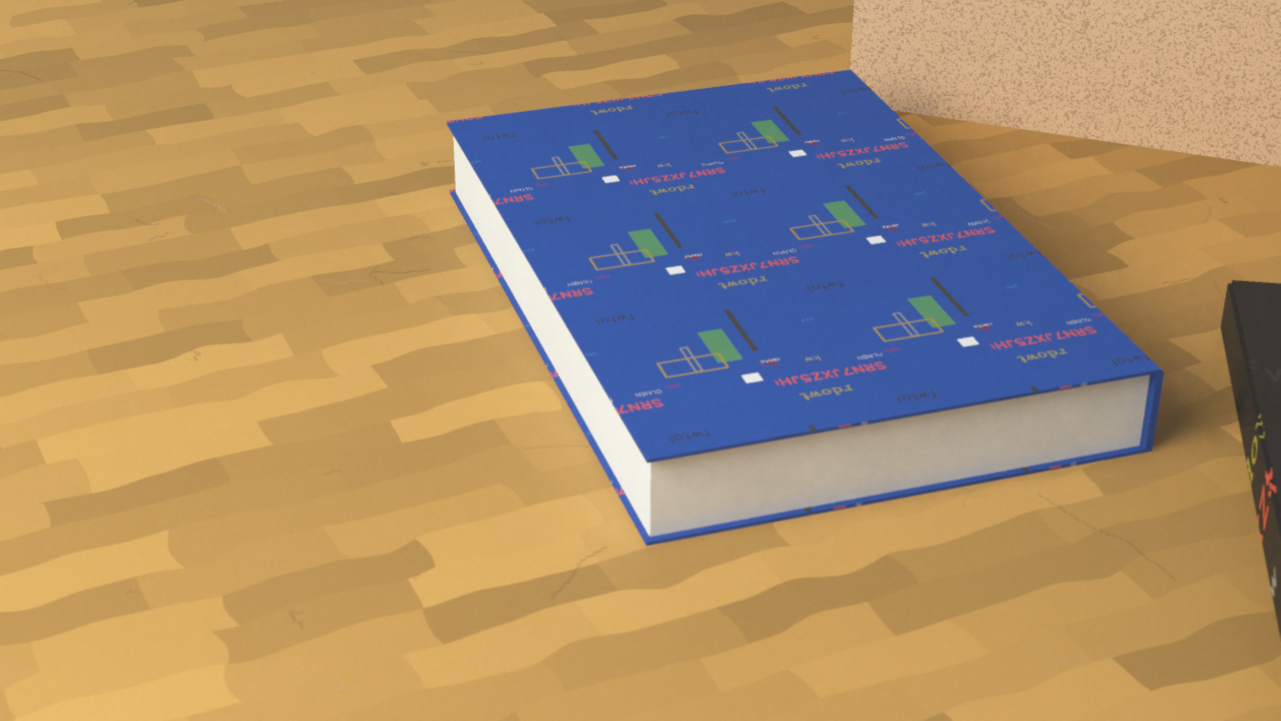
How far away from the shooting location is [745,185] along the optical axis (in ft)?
1.966

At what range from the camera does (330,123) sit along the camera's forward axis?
69.1 cm

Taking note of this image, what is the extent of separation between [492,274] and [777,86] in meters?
0.118

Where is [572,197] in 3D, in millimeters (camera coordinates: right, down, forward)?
(-19, -45, 592)

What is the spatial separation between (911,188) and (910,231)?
26mm

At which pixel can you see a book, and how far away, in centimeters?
[787, 305], 54.0 centimeters

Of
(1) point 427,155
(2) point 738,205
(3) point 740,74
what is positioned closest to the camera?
(2) point 738,205

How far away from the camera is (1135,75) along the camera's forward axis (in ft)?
2.192

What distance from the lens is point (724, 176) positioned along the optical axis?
0.604m

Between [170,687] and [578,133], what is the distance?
0.790 ft

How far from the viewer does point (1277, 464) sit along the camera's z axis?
495mm

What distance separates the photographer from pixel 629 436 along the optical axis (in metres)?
0.497

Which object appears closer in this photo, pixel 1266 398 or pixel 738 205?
pixel 1266 398

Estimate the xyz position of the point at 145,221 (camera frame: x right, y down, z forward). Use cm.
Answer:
(-14.6, -4.1, 63.1)

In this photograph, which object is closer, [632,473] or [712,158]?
[632,473]

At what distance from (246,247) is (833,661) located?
0.244 meters

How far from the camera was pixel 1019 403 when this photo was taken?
508mm

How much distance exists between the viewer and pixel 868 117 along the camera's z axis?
0.639 m
